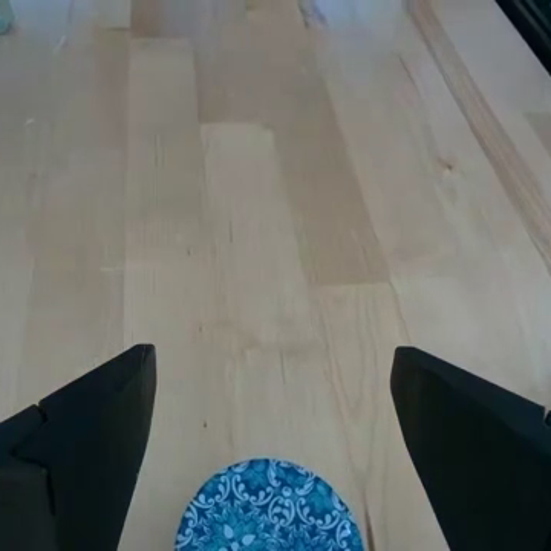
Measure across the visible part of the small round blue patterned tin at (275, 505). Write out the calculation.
Actual size ≈ 5.3 cm
Edge pixels: (189, 505), (345, 505)
Size in the image = 345 - 189 = 156 px
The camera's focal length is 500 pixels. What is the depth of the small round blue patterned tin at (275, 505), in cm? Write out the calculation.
Distance = focal length * actual size / size in the image = 500 * 5.3 / 156 = 17.0 cm
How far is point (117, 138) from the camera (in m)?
0.319
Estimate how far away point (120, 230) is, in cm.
27.8
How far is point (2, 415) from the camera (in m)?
0.217
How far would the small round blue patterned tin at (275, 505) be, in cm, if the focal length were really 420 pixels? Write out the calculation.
Distance = focal length * actual size / size in the image = 420 * 5.3 / 156 = 14.3 cm
